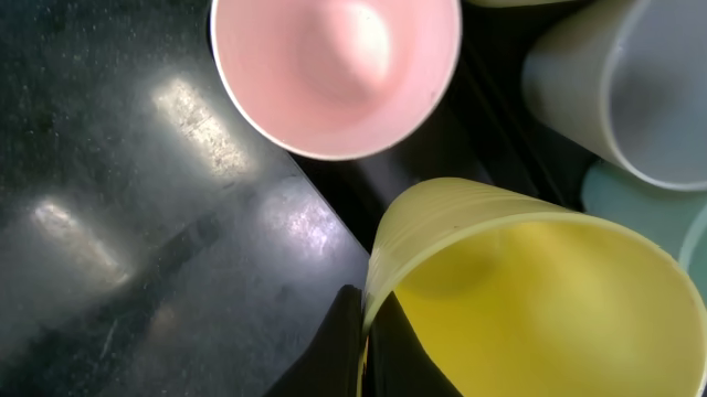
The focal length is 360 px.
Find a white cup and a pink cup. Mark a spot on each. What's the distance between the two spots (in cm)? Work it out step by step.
White cup: pixel (600, 88), depth: about 11.8 cm
Pink cup: pixel (335, 65), depth: about 18.4 cm
Difference in the image plane: about 9.6 cm
Depth difference = 18.4 - 11.8 = 6.6 cm
Total distance = sqrt(difference in the image plane^2 + depth difference^2) = sqrt(9.6^2 + 6.6^2) = 11.6 cm
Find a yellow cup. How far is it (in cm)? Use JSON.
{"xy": [554, 308], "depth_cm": 12.3}
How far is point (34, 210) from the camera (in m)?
0.213
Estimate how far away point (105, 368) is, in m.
0.247
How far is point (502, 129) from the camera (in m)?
0.197
